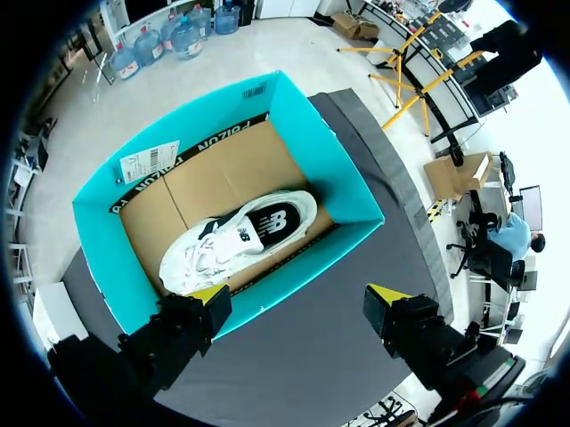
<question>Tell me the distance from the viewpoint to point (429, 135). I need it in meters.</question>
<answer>I'd estimate 1.672 m.</answer>
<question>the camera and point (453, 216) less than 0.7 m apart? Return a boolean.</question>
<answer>false</answer>
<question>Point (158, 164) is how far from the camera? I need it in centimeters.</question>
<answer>Roughly 25.2 cm from the viewpoint.</answer>
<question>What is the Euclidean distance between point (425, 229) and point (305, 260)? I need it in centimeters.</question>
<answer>Somewhere around 41.9 cm.</answer>
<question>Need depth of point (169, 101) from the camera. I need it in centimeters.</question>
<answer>About 98.7 cm.</answer>
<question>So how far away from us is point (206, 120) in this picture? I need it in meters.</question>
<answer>It's about 0.243 m away.</answer>
